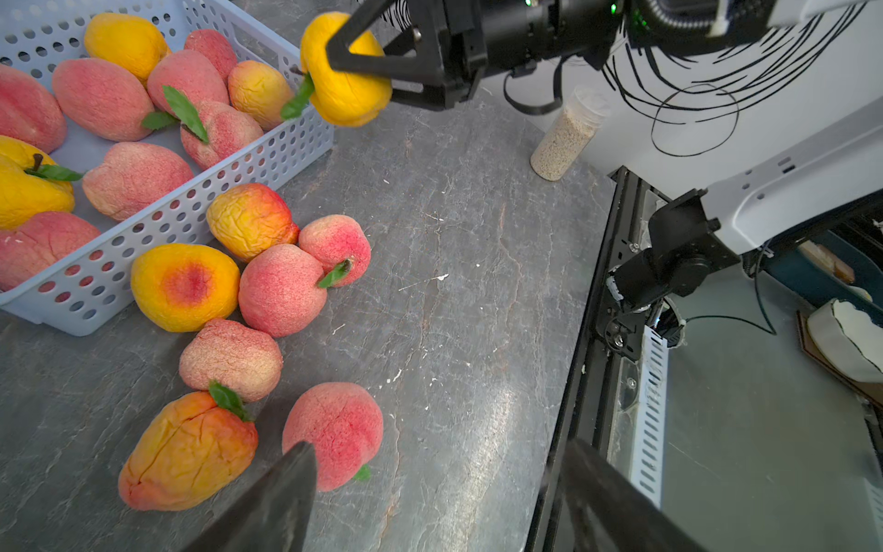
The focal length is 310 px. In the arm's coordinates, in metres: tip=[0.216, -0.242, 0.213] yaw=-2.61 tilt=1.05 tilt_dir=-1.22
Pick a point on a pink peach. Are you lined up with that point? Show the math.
Pink peach: at (335, 420)
Spot straight below the gripper: (364, 471)
Error right in the image ≈ -0.031 m
Error up in the image ≈ 0.026 m
Image right, in the arm's axes = (cos(yaw), sin(yaw)) = (cos(-2.61), sin(-2.61)) = (-0.862, -0.507)
Image up, in the arm's axes = (-sin(yaw), cos(yaw)) = (0.507, -0.862)
Move = error right × image right + error up × image up = -0.031 × (-0.862, -0.507) + 0.026 × (0.507, -0.862) = (0.040, -0.007) m
New position = tip + move = (0.216, -0.242) + (0.040, -0.007) = (0.256, -0.249) m
Length of the move = √(0.040² + (-0.007)²) = 0.041 m
Lined up (within 0.02 m)? 0.041 ≥ 0.02, so no
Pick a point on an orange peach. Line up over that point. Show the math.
Orange peach: at (186, 454)
Spot straight below the gripper: (364, 471)
Error right in the image ≈ -0.117 m
Error up in the image ≈ 0.006 m
Image right, in the arm's axes = (cos(yaw), sin(yaw)) = (cos(-2.61), sin(-2.61)) = (-0.862, -0.507)
Image up, in the arm's axes = (-sin(yaw), cos(yaw)) = (0.507, -0.862)
Move = error right × image right + error up × image up = -0.117 × (-0.862, -0.507) + 0.006 × (0.507, -0.862) = (0.104, 0.054) m
New position = tip + move = (0.216, -0.242) + (0.104, 0.054) = (0.320, -0.188) m
Length of the move = √(0.104² + 0.054²) = 0.117 m
Lined up before moving (within 0.02 m)? 0.117 ≥ 0.02, so no
